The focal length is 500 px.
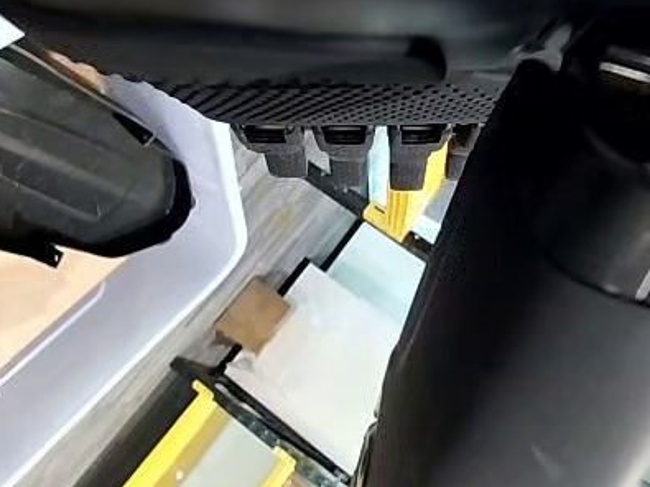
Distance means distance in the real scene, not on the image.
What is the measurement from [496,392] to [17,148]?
1.464 ft

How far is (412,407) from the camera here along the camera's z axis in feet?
0.229

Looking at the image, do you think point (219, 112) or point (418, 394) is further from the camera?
point (219, 112)

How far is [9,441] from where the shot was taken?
531mm

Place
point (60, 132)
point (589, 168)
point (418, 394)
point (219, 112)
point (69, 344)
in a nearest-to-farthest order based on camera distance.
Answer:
1. point (589, 168)
2. point (418, 394)
3. point (219, 112)
4. point (60, 132)
5. point (69, 344)

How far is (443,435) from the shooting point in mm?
65

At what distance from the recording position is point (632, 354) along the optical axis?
0.051m

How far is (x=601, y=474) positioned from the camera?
0.059m

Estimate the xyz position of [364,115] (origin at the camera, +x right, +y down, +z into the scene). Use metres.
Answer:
(0.007, -0.023, 0.091)

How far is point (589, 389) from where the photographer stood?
5.4cm

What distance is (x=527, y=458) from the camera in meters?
0.061

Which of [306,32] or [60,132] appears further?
[60,132]

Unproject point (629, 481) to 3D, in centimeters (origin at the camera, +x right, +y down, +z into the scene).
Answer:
(3.9, 3.0, 6.0)

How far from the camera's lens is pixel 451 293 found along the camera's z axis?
2.46 inches

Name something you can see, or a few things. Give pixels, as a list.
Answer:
- box wall (81, 349)

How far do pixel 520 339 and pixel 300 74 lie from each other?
0.143 feet

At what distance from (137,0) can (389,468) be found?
0.070 metres
